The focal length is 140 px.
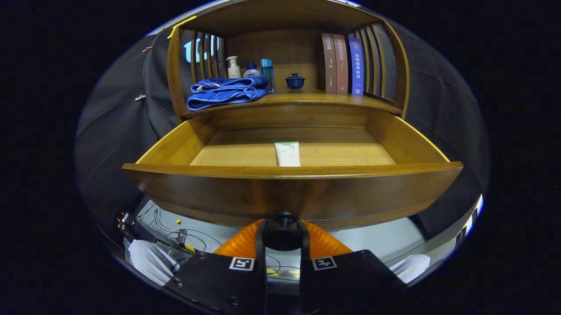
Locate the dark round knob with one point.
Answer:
(284, 236)

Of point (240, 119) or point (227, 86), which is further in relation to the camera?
point (240, 119)

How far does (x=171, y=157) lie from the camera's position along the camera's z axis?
239mm

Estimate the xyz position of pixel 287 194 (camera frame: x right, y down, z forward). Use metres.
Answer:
(0.003, 0.029, 0.117)

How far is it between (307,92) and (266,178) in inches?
13.87

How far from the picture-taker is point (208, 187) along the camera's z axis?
4.69 inches

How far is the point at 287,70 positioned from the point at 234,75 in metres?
0.23

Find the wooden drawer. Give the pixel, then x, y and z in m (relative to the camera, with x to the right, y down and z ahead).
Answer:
(289, 192), at (0.005, 0.028, 0.116)

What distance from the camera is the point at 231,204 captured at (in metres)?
0.13

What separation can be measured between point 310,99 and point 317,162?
147mm

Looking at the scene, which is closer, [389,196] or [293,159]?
[389,196]

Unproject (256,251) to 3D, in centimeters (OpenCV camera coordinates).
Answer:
(-1.9, 7.1, 8.1)

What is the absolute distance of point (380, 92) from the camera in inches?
11.77

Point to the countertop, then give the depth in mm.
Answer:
(303, 100), 258 mm

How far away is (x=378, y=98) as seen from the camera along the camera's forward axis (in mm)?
310

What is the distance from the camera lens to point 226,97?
0.864 feet

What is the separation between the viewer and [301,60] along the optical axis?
43.9 cm

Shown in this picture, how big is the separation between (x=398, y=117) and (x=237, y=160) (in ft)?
1.28

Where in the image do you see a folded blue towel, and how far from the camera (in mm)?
(226, 92), 267 mm

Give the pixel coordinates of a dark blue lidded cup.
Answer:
(295,81)

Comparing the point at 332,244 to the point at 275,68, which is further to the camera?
the point at 275,68

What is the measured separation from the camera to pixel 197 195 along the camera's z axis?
0.13 meters
